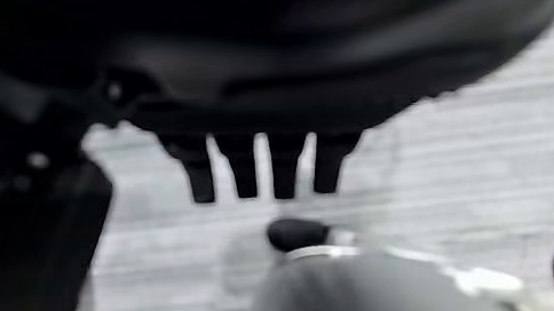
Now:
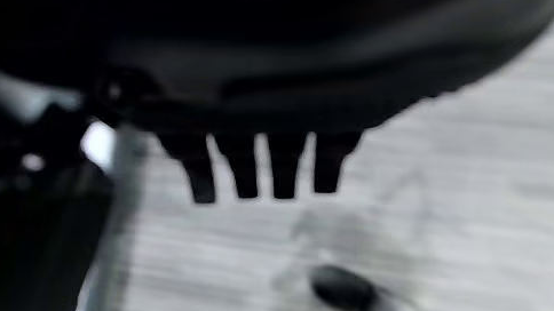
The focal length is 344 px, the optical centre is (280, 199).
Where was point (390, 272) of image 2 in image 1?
[339, 213]
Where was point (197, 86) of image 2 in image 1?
on the gripper
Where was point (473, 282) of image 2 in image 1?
[412, 203]
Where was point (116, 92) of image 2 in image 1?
on the gripper
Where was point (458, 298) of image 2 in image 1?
[403, 221]
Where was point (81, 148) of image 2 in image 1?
on the gripper
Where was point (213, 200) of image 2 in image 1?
on the gripper
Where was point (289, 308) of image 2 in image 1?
[254, 270]
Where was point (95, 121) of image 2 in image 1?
on the gripper
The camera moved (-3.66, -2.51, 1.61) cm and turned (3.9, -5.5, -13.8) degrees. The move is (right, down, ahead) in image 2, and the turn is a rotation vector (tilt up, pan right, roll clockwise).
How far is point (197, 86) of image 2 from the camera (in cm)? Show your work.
Match in image 1: it moves with the camera, so can't triangulate
Depth by eye ≈ 6.1 cm
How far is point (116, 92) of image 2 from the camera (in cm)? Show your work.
Match in image 1: it moves with the camera, so can't triangulate
Depth by eye ≈ 6.5 cm
